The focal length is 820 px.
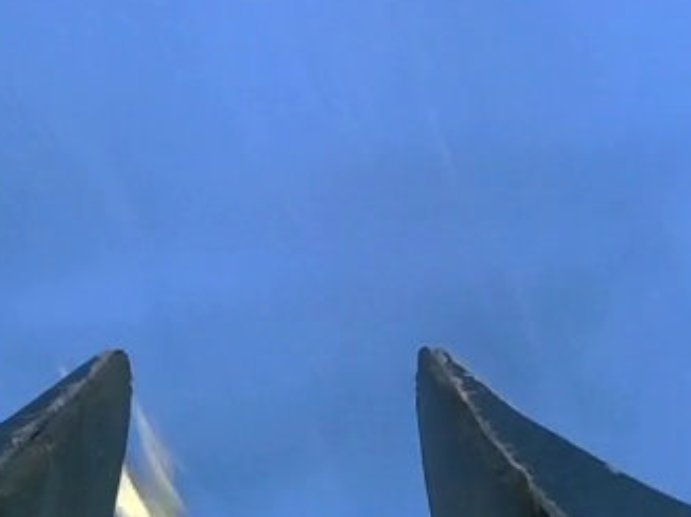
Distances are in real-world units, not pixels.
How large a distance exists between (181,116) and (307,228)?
0.058 m

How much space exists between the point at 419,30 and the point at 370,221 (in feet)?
0.234

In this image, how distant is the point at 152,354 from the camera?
0.275 meters

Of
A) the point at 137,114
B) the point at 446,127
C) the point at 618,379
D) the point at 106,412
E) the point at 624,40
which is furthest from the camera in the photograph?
the point at 618,379

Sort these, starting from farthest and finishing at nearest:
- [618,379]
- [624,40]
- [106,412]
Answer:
1. [618,379]
2. [624,40]
3. [106,412]

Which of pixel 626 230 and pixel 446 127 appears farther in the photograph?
pixel 626 230

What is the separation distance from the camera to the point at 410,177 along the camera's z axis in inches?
11.78

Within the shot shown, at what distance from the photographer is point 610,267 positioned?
0.332 metres

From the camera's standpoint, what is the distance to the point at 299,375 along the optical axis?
29.4cm

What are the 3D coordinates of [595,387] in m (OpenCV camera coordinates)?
(0.103, 0.053, 0.341)

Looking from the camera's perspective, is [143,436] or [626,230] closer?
[143,436]

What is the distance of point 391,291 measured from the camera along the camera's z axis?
301 millimetres

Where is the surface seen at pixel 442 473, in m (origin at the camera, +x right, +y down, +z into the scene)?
(0.014, 0.032, 0.124)

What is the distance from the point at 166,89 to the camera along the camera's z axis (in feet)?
0.878

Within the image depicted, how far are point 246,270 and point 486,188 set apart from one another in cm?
9.6

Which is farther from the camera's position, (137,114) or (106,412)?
(137,114)

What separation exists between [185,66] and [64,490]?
188 millimetres

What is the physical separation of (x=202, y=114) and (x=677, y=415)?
24.1 centimetres

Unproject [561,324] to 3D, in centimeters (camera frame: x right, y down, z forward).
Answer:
(8.6, 2.6, 32.9)

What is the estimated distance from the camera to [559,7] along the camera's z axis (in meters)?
0.312

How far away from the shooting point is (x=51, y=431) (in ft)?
0.343

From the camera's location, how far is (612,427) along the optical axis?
1.146 feet

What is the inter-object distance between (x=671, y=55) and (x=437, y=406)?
0.845 feet
